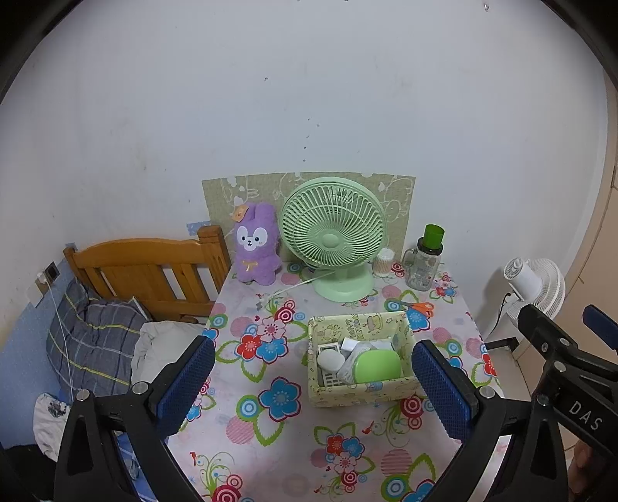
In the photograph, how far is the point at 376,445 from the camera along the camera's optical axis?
32.8 cm

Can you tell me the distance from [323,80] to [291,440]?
76.1 centimetres

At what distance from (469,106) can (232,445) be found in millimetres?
961

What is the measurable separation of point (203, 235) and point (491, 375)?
2.827ft

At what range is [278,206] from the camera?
0.647 metres

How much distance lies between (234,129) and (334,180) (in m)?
0.329

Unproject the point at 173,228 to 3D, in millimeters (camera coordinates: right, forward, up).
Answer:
(-464, 688, 138)

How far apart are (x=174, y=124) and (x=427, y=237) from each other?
74.3cm

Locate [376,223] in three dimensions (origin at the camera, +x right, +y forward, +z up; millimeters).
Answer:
(123, 433, 88)

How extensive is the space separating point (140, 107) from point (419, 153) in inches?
31.60

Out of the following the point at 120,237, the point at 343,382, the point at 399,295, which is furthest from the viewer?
the point at 120,237

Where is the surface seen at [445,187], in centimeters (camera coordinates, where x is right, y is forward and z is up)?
(38.9, 58.4, 23.9)

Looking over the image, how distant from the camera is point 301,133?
0.519m

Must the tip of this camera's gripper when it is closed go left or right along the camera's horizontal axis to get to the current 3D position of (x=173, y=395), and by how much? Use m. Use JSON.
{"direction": "left", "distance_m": 0.052}

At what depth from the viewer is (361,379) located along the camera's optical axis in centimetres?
37.5

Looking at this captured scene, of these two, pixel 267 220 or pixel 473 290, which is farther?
pixel 473 290

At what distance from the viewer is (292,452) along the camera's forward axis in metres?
0.326

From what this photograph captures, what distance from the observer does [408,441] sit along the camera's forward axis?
0.324 m

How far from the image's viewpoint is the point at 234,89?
436mm

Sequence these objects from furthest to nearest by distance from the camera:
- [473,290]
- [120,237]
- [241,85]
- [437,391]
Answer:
[473,290], [120,237], [241,85], [437,391]

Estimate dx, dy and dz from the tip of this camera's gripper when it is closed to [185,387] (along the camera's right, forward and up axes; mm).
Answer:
(-52, -51, -14)

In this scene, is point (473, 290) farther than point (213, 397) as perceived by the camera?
Yes

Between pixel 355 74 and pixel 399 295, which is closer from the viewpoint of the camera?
pixel 355 74

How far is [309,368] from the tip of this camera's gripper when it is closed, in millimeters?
270

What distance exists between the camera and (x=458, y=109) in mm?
435

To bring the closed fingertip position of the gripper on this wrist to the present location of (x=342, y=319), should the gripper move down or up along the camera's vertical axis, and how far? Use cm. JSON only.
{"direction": "down", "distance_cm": 6.2}

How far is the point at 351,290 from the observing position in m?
0.624
